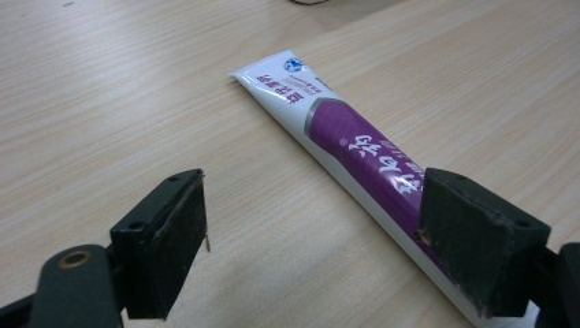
Q1. I need to know if the toothpaste tube @ (354, 148) is closer than 260 mm to the camera. (yes/no)
A1. yes

Q2. Find the depth of the surface at (575, 200). Reply in plain English.
A2. 146 mm or so.

Q3. Along the viewing direction, how far away is the surface at (546, 122)? Reply in plain English.
A3. About 175 mm.

Q4. Depth to the surface at (103, 146), please. Reply in plain English.
A4. I'd estimate 158 mm.

